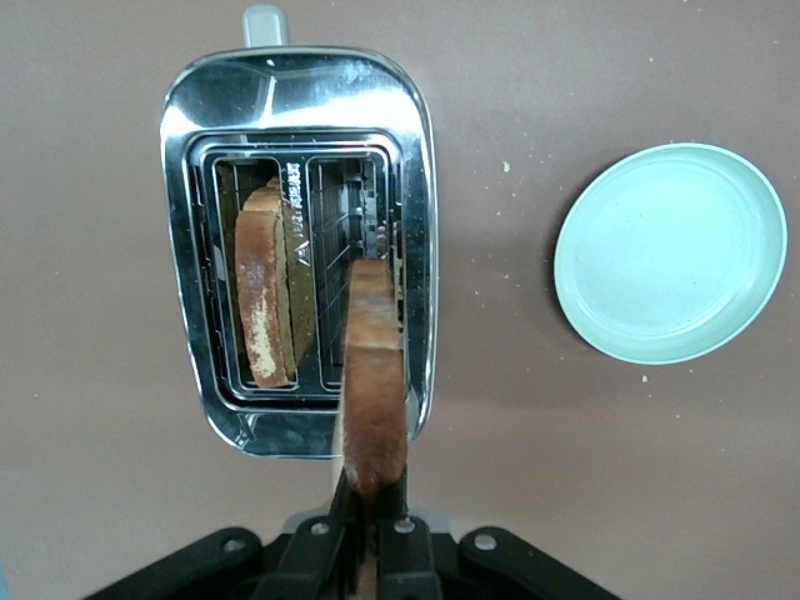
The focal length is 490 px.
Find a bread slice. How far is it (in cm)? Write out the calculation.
Pixel: (373, 375)
Edges: (343, 380), (405, 380)
Size in the image = 405 - 343 = 62 px
Physical size ~ 1.8 cm
Depth = focal length * physical size / size in the image = 490 * 1.8 / 62 = 14.2 cm
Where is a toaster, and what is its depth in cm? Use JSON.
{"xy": [200, 238], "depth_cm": 27.6}
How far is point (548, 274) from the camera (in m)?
0.457
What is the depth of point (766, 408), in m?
0.489
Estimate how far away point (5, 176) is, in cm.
45.1
